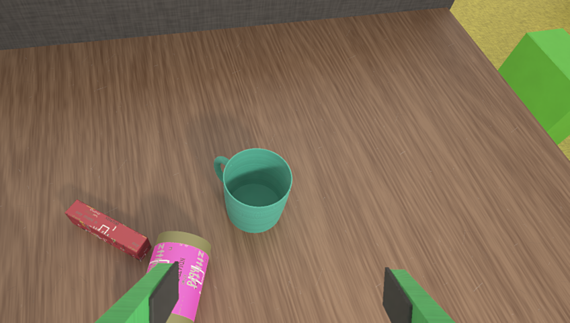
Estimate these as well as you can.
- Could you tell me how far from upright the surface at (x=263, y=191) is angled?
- 90°
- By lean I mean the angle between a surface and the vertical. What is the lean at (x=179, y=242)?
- 89°
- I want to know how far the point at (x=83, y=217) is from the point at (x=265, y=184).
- 253 millimetres
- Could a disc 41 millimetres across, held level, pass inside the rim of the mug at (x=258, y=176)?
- yes
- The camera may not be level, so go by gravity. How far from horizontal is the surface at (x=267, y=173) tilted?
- 86°
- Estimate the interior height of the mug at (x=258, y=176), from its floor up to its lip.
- 87 millimetres
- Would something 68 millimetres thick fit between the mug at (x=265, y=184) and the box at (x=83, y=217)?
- yes
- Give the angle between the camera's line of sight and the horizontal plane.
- 56°
